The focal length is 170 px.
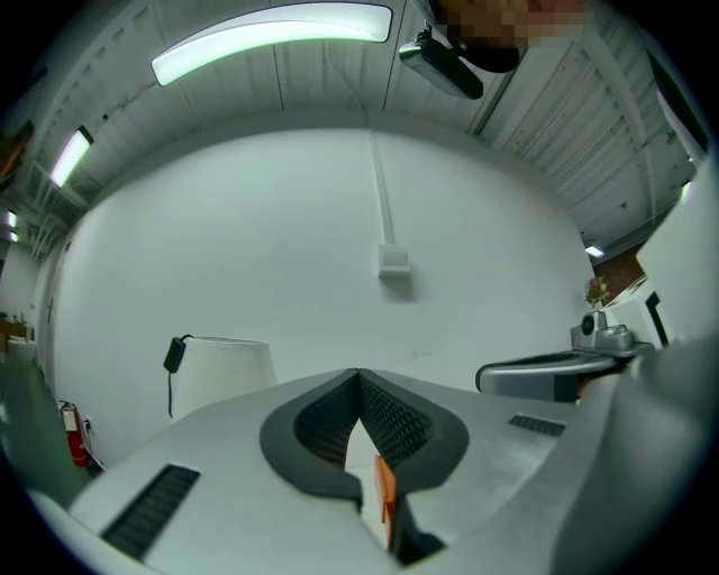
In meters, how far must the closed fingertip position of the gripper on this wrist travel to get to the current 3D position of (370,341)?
0.342

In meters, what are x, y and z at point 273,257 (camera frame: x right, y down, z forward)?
(-0.269, -0.087, 0.481)

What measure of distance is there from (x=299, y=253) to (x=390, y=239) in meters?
0.291

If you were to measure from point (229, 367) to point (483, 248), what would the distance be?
823 millimetres

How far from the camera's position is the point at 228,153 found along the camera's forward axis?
635 mm

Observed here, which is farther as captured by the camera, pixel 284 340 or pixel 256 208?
pixel 256 208

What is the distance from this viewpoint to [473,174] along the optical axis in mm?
762

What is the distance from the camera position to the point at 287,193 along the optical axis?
1.849 feet

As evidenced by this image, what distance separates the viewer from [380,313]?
1.524ft

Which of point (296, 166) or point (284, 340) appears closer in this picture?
point (284, 340)

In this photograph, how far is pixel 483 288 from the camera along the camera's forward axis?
53.1cm

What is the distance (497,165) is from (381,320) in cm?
140.2

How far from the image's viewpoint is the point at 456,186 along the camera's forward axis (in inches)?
27.18

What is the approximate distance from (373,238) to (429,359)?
0.405 metres

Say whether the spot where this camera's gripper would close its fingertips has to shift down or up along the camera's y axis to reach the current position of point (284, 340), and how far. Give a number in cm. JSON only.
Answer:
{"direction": "down", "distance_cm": 9.1}

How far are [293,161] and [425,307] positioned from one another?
80.7cm

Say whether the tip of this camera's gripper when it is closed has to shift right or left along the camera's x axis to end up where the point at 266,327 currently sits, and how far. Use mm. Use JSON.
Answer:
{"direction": "left", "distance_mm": 265}

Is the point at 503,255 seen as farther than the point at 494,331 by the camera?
Yes

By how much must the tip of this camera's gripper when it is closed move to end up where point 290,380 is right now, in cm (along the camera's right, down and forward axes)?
(-19.0, 18.7, 27.4)

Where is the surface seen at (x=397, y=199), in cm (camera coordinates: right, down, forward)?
(13.6, -33.6, 60.6)

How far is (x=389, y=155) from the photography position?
0.704m

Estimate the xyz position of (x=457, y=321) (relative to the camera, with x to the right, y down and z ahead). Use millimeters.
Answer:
(298, 111, 481)

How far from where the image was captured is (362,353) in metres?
0.427

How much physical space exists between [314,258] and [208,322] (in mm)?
378

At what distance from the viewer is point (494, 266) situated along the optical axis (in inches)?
22.34

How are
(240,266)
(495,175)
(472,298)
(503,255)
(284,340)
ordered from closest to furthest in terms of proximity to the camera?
1. (284,340)
2. (240,266)
3. (472,298)
4. (503,255)
5. (495,175)

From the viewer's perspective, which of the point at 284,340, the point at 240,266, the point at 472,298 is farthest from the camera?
the point at 472,298
